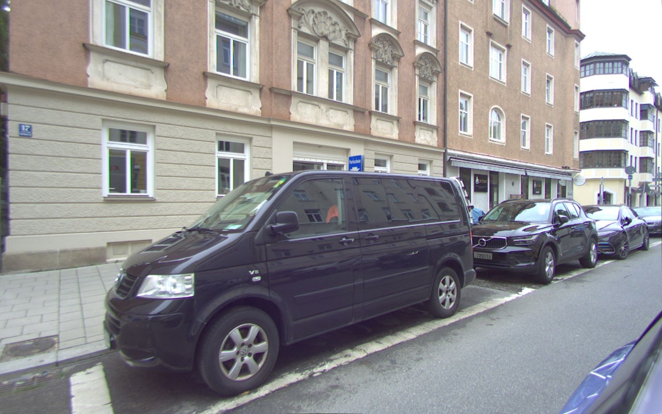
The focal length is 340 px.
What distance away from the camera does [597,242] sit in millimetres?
8297

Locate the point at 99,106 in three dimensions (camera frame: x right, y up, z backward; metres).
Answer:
(-5.17, 2.11, -7.80)

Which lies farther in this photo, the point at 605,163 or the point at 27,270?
the point at 605,163

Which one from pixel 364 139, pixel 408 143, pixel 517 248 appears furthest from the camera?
pixel 408 143

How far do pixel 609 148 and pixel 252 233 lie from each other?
153 ft

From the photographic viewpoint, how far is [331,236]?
345cm

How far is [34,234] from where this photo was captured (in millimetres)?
7128

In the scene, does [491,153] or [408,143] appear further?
[491,153]

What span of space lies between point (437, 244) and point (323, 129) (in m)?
7.66

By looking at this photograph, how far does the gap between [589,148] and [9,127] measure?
154 ft

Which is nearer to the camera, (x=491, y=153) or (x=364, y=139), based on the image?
(x=364, y=139)

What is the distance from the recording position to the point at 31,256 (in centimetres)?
699

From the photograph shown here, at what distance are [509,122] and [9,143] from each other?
2192cm

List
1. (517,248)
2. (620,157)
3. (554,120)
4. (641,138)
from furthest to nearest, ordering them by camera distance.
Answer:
(641,138)
(620,157)
(554,120)
(517,248)

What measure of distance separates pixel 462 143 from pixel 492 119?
12.8ft

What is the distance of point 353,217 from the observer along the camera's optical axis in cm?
364

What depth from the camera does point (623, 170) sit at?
3676 cm

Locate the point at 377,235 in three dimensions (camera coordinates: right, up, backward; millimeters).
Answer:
(569, -349, -3809)

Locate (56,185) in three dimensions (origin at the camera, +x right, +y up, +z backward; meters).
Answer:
(-5.80, 0.36, -7.35)

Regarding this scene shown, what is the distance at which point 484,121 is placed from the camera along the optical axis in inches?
722

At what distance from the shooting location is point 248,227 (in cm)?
298

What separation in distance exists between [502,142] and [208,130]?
666 inches

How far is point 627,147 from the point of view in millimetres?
36668
